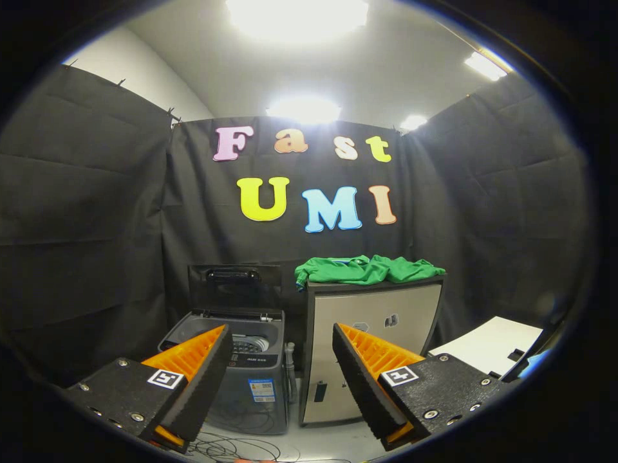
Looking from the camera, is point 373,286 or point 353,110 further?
point 353,110

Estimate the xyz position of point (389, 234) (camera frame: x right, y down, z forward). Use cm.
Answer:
(54.3, 1.8, 134.4)

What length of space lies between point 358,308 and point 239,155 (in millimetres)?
1228

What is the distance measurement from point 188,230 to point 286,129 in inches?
40.39

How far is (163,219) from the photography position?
3.276 feet

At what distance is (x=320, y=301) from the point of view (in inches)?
18.06

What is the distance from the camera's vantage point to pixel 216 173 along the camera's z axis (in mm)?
1163

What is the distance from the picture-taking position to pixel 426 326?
48.2cm

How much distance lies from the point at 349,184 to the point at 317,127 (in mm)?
567

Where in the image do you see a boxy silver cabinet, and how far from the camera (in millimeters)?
(377, 321), 470 millimeters

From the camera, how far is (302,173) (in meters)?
1.33

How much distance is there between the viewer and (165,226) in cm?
100.1

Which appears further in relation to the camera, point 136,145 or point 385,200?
point 385,200

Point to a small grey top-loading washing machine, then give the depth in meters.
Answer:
(248, 359), 0.462 meters

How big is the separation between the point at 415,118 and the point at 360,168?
1991 mm

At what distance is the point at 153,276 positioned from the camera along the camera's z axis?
895 mm

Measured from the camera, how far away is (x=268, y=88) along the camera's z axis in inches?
78.20

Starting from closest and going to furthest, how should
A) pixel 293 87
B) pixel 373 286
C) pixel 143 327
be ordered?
pixel 373 286
pixel 143 327
pixel 293 87

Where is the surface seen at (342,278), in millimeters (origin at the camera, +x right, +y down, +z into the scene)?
(80, 124, 473)
